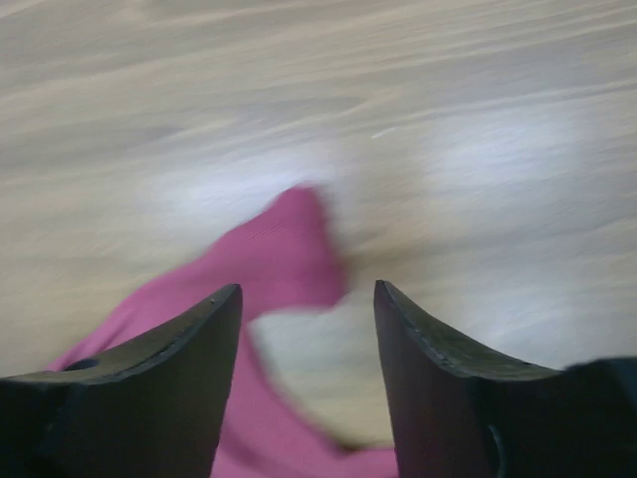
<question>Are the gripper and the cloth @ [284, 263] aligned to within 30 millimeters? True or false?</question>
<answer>false</answer>
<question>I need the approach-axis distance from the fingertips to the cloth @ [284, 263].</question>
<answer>I'd say 57 millimeters.</answer>
